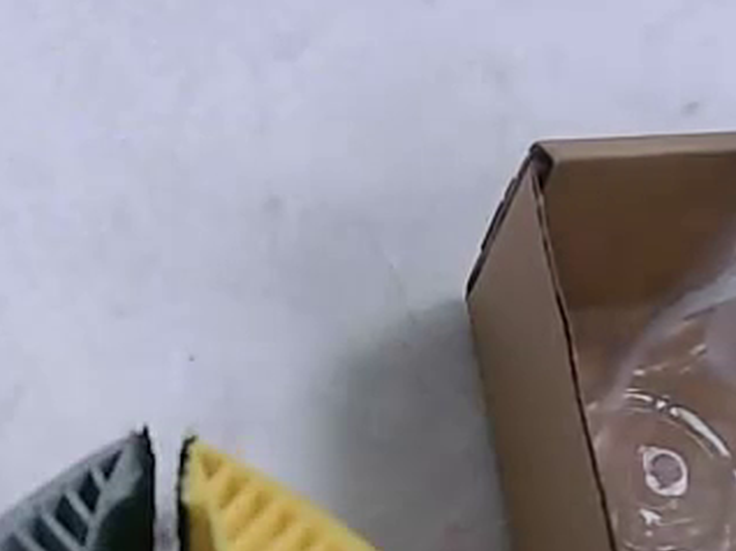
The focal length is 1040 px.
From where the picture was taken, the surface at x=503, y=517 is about 8 in away.
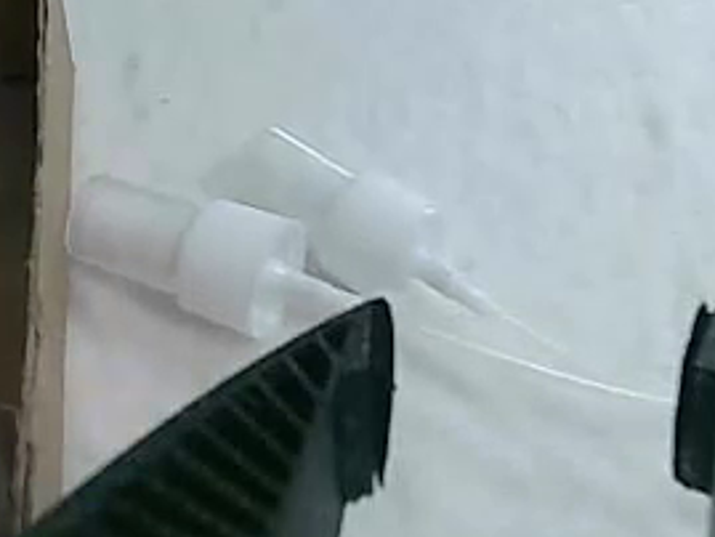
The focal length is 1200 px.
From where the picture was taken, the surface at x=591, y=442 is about 9 in away.
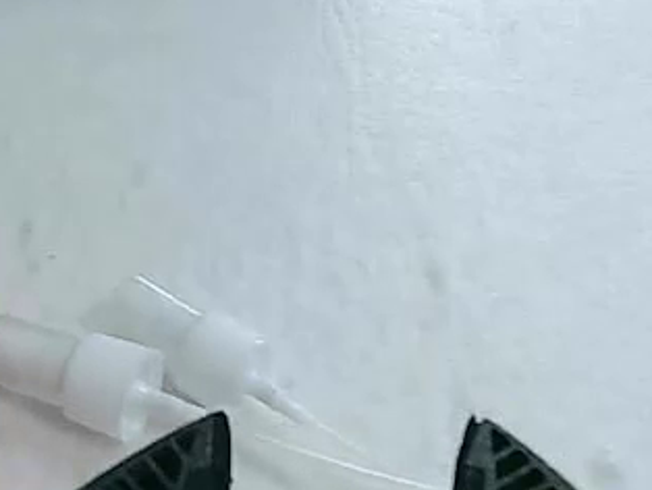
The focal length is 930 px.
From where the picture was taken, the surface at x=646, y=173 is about 14 in away.
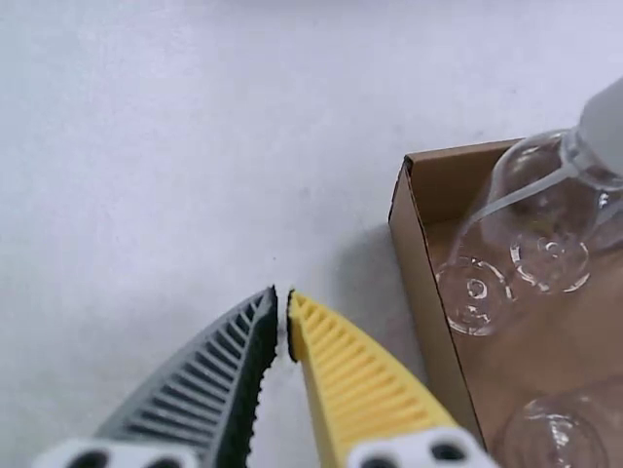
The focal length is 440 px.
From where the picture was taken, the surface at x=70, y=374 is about 7 in away.
